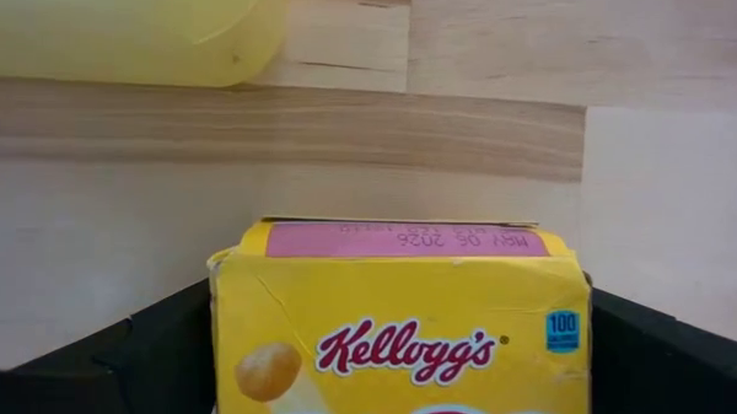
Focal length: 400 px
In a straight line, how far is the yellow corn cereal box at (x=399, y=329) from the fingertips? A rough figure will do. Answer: Around 4 centimeters.
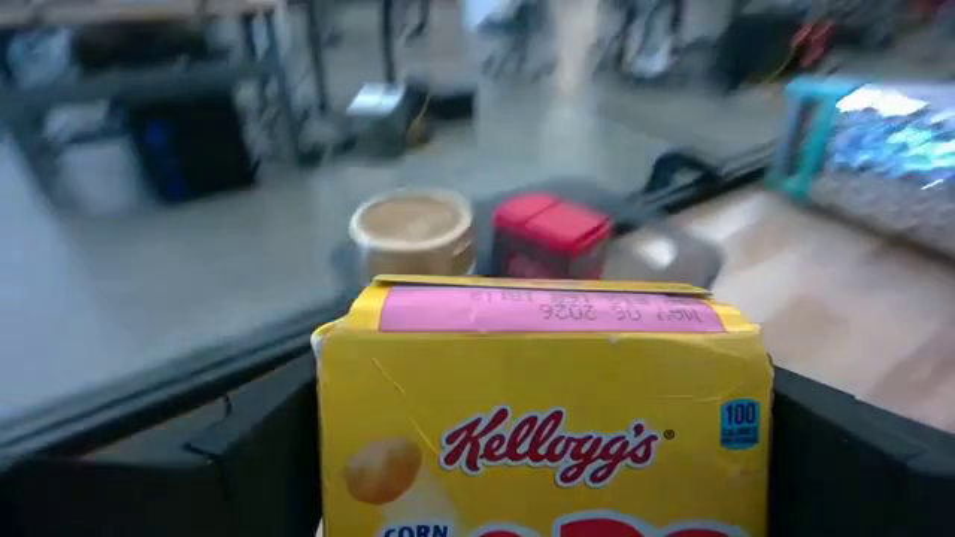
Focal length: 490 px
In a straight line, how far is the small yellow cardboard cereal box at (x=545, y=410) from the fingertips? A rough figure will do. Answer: Around 4 centimeters.
